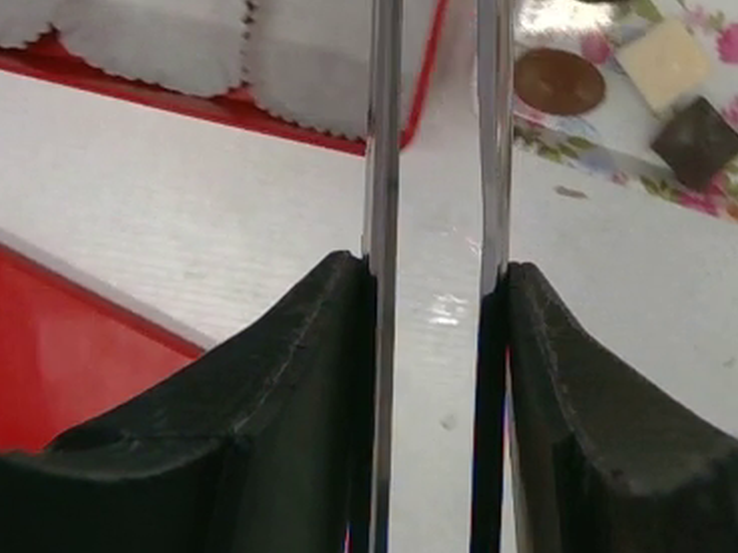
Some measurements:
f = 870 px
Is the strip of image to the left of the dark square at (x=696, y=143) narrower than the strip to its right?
no
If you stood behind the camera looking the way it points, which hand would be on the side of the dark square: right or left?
right
